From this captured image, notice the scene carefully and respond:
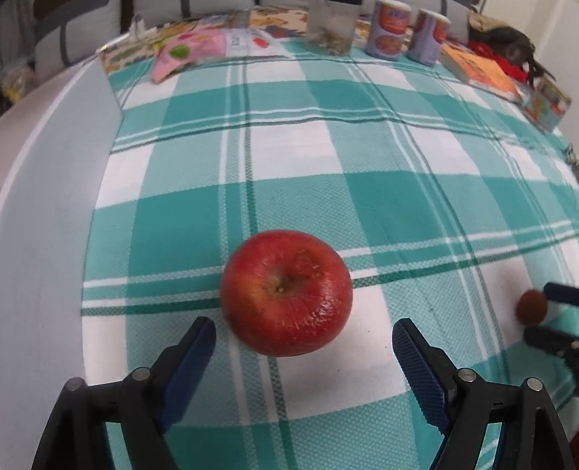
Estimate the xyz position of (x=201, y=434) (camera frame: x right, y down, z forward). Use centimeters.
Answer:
(-5.5, 11.8, 11.7)

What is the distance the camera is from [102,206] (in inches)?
7.74

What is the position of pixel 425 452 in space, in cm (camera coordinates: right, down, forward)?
(8.7, 14.0, 10.8)

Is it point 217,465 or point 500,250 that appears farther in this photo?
point 500,250

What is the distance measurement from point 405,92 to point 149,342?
1.343 ft

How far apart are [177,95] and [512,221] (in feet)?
1.397

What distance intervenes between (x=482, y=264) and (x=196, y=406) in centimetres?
24.1

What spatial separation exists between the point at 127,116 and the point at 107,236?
0.189 m

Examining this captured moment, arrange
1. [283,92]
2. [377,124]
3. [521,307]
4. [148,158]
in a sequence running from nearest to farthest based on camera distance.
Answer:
[521,307], [148,158], [377,124], [283,92]

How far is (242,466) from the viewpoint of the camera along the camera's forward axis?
10.8 cm

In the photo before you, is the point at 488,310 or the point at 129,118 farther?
the point at 129,118

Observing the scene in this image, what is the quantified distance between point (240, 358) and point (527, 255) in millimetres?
281

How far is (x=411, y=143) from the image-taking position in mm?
246

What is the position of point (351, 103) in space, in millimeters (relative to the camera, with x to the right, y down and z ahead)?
(71, -156, 276)

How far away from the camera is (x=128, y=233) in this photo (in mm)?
183

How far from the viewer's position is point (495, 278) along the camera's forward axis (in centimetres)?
17.1

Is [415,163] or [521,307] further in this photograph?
[415,163]

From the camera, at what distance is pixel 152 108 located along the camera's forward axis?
274mm

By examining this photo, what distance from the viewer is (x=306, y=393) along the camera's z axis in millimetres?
133

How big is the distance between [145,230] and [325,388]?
0.172 m

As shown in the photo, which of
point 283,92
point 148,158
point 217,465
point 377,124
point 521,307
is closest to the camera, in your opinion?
point 217,465

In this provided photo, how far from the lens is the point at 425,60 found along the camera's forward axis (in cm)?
37.8

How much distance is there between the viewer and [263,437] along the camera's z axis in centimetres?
11.9
